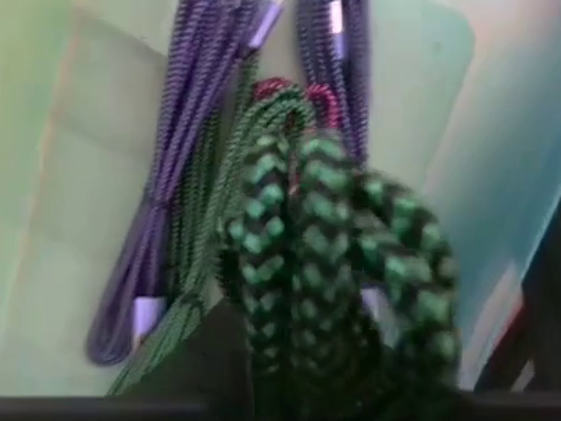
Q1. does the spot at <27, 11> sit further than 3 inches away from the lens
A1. yes

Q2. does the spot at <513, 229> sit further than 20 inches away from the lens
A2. no

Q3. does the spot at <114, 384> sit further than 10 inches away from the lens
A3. no

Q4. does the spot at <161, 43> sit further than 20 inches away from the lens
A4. no

